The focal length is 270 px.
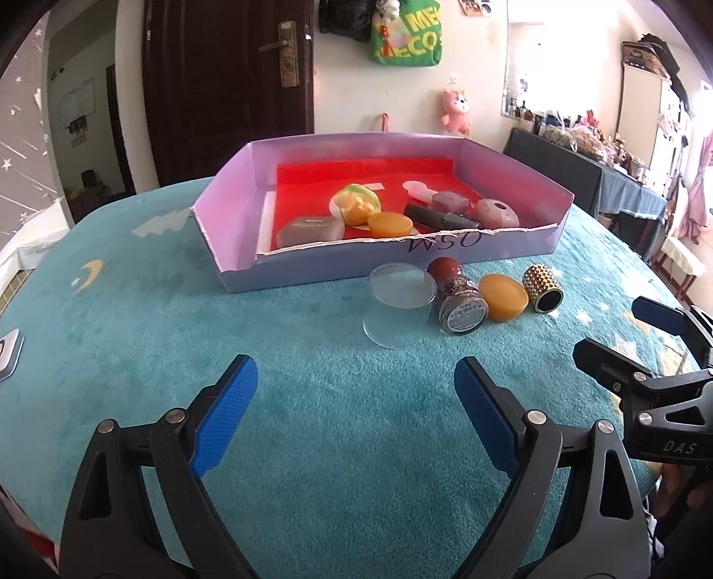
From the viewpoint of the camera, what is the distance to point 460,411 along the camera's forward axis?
0.384 feet

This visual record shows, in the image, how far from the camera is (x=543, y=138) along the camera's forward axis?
0.989 meters

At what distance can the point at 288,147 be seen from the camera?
1.022 feet

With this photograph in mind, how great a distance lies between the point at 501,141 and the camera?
48.67 inches

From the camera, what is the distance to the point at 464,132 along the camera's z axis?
1.129 metres

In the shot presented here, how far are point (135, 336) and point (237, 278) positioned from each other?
9.0 cm

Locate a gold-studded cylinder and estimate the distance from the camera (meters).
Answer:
(542, 290), 0.157 meters

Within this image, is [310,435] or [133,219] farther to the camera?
[133,219]

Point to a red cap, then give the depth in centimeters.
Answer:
(445,269), 16.8 centimeters

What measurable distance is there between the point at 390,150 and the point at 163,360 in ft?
1.140

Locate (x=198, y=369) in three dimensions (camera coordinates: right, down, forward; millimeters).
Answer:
(-88, 48, 133)

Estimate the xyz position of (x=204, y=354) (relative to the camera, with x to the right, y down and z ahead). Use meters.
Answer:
(-0.088, 0.041, 0.141)

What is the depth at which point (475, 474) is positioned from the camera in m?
0.091

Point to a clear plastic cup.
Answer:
[399, 307]

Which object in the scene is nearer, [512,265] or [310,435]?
[310,435]

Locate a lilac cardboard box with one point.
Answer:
(232,267)

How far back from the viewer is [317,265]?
0.559 feet

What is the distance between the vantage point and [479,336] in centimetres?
15.4

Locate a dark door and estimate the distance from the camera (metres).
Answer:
[232,89], 0.740 metres

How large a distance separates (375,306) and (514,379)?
0.089 metres

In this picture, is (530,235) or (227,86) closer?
(530,235)

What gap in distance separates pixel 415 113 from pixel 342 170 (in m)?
1.067
